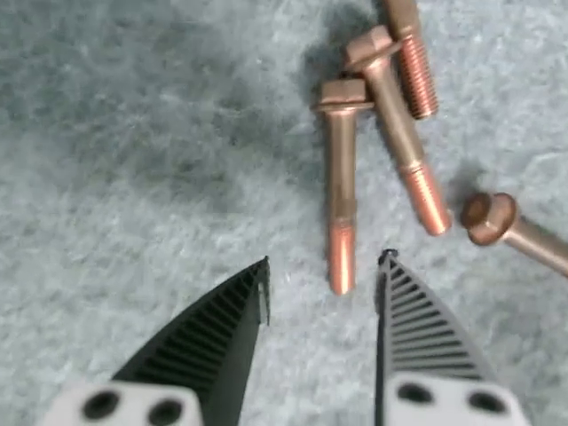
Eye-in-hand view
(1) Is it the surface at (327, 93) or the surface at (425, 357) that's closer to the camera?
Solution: surface at (425, 357)
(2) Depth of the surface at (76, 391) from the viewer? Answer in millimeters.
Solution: 75
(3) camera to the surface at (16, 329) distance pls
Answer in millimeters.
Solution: 141
